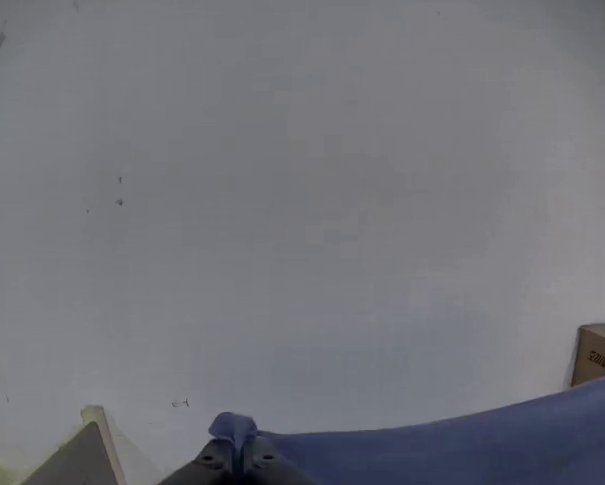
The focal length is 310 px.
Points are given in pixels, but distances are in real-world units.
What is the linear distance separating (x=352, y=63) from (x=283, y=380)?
80.2cm

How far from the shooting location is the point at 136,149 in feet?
2.295

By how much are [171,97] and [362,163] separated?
0.489 m

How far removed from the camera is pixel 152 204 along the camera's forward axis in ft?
2.293

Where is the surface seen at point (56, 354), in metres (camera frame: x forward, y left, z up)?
(0.672, 0.714, -0.299)

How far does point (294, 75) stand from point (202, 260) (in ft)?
1.657

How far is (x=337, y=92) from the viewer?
0.720 m

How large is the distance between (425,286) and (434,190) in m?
0.227

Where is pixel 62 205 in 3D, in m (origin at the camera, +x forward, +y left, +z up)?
(0.687, 0.642, 0.137)

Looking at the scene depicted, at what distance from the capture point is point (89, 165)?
0.693m

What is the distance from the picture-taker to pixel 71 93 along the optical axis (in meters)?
0.691

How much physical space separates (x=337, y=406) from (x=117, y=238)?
2.306 feet

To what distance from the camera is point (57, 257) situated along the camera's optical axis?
2.240 feet

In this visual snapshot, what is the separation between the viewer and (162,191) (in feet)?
2.299

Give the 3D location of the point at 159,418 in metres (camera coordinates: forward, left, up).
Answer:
(0.682, 0.375, -0.468)

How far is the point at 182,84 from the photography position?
706mm

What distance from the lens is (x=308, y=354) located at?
70.6 cm

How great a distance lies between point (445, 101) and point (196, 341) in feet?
2.882
